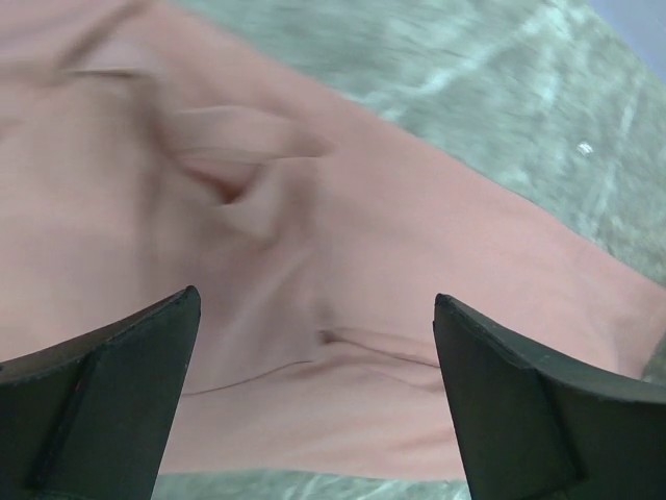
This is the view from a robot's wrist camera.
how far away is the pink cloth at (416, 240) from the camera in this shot 11.1 in
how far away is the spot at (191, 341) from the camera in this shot 5.7 in
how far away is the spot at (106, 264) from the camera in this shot 8.1 in
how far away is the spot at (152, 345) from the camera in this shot 4.4 in
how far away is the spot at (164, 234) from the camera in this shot 8.4 in
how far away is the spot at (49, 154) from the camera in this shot 7.4 in
